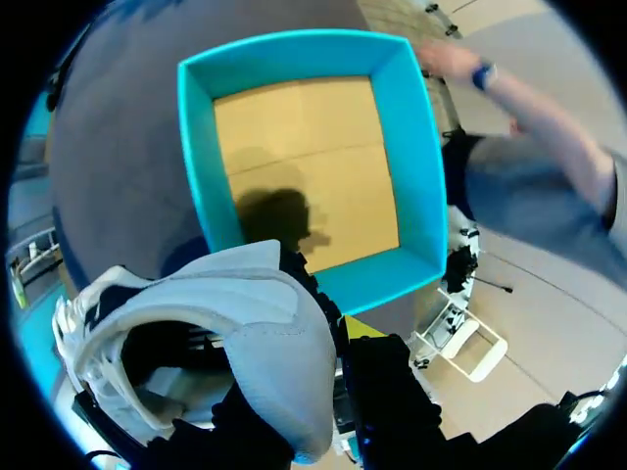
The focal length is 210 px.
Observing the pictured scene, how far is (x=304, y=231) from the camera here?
35.7cm

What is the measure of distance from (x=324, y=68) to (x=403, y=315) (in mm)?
568

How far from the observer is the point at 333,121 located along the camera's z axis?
31.2cm

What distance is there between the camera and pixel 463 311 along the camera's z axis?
1519 mm

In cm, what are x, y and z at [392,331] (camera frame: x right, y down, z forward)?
(17.3, 24.2, 49.3)

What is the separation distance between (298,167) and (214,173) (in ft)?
0.456

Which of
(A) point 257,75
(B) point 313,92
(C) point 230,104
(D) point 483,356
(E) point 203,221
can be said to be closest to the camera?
(E) point 203,221

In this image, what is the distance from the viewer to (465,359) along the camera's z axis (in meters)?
1.345

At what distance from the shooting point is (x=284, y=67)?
0.728ft

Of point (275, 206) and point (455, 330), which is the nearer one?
point (275, 206)

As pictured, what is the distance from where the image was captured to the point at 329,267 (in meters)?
0.388

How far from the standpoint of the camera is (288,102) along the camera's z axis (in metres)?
0.286

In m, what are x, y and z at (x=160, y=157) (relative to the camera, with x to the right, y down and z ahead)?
(-0.299, -0.149, 0.256)

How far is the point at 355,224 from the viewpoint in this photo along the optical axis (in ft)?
1.230

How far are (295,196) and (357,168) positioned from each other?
4.66 inches

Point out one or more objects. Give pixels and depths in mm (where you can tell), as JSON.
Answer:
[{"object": "empty shoebox", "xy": [201, 176], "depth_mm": 188}, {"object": "grey sneaker", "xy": [265, 324]}]

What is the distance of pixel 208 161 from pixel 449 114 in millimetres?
1649

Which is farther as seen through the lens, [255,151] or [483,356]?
[483,356]
